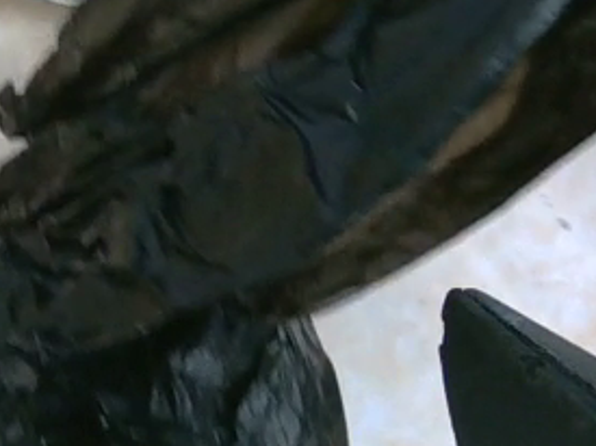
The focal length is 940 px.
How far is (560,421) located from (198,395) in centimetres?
13.2

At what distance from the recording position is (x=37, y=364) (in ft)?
0.684

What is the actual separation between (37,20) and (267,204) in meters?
0.275

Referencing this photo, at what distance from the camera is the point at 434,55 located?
0.477 feet

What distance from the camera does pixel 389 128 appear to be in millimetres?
151

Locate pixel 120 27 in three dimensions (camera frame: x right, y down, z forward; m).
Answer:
(-0.035, -0.039, 0.182)

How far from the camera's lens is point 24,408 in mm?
216

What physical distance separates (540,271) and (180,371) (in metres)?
0.274

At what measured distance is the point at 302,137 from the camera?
158mm

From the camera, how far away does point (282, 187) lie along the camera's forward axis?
0.528 feet

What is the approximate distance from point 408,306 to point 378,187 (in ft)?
0.906

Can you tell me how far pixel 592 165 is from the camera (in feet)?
1.624

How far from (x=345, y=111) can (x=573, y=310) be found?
332mm

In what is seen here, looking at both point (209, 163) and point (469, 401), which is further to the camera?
point (209, 163)

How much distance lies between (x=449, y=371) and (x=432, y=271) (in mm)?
286

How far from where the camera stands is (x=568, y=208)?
478mm

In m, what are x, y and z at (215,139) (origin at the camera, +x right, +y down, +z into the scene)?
(-0.015, -0.015, 0.168)

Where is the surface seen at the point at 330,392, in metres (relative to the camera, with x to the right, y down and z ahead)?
(0.008, 0.047, 0.267)

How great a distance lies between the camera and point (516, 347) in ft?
0.407
